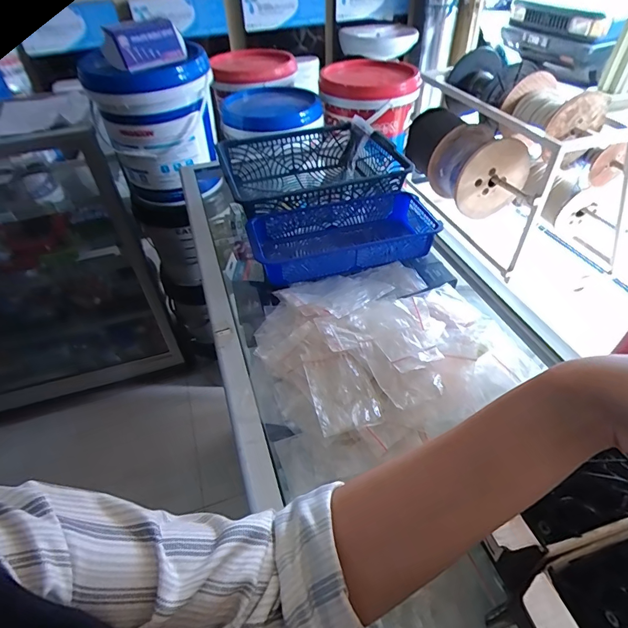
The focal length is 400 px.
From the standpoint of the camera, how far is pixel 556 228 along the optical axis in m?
2.22

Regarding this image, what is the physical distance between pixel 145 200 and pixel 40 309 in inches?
31.09

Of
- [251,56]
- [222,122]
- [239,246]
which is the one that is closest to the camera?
[239,246]

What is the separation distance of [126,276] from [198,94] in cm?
79.5

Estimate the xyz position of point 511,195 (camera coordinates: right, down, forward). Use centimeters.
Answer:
(89.9, -53.9, 180.7)

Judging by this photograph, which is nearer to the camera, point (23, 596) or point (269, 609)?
point (23, 596)

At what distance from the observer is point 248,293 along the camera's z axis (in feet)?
2.47

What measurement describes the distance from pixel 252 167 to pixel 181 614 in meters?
0.72

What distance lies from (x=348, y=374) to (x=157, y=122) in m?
0.87

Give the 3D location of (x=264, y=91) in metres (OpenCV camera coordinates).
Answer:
(-0.157, -0.710, 1.267)

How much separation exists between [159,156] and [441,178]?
1.38 meters

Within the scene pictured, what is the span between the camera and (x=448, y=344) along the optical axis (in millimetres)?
410

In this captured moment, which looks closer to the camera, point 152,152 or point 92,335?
point 152,152

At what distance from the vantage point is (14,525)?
19.6 cm

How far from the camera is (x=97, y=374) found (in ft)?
5.60

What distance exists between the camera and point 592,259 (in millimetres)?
2230

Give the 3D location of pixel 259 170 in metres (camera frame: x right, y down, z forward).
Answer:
(-0.103, -0.273, 0.756)

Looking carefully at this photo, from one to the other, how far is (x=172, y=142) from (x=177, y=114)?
0.07 m

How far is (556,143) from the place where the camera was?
1421 millimetres

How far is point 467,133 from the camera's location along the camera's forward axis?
71.62 inches

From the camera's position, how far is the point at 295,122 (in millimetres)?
1128

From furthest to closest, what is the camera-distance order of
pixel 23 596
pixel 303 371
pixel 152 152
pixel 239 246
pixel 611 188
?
pixel 611 188 → pixel 152 152 → pixel 239 246 → pixel 303 371 → pixel 23 596
